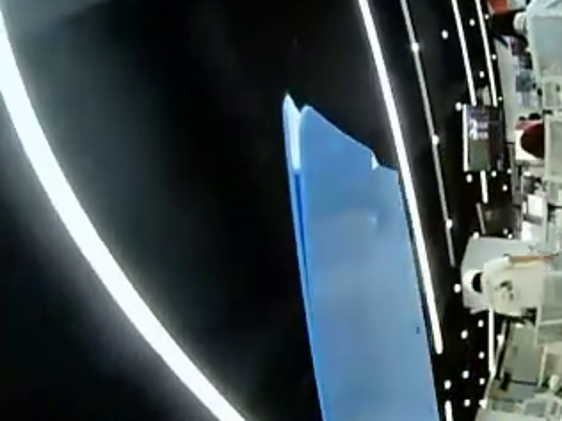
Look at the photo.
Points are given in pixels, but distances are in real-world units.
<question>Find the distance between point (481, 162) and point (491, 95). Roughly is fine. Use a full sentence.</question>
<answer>The 3D distance between point (481, 162) and point (491, 95) comes to 4.0 metres.</answer>
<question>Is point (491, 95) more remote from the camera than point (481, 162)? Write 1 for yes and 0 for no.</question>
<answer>1</answer>
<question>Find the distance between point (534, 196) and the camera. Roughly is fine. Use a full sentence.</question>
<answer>Along the camera's viewing axis, point (534, 196) is 3.0 metres out.</answer>
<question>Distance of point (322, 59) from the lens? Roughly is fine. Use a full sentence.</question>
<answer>From where the picture was taken, point (322, 59) is about 3.5 metres away.</answer>
